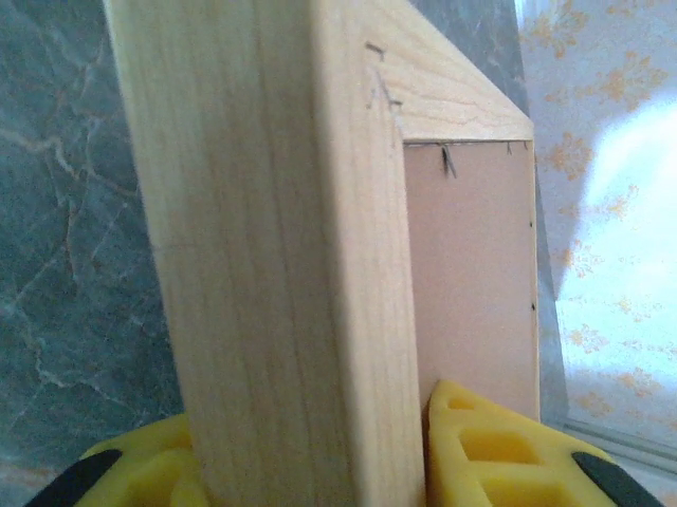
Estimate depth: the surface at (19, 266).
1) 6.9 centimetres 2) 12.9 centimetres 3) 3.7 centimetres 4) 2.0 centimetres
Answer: 2
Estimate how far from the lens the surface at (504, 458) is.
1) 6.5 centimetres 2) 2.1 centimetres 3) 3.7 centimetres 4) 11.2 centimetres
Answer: 1
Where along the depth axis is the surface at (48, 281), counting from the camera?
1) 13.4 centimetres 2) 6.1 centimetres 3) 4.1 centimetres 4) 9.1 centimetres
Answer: 1
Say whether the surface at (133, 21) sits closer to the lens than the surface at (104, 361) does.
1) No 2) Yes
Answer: 2
